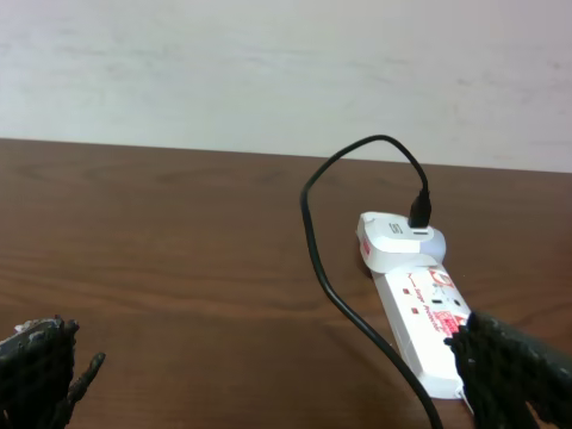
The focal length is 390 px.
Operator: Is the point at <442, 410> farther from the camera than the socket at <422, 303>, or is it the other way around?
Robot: The socket at <422, 303> lies farther out.
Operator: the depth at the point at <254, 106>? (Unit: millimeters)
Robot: 585mm.
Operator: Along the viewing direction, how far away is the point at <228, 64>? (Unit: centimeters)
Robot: Maybe 55.1cm.
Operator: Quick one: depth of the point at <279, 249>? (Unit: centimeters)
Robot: Close to 40.4cm.
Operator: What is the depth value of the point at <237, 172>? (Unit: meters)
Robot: Looks like 0.553m.
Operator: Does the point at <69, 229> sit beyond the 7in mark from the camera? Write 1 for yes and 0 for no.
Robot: 1
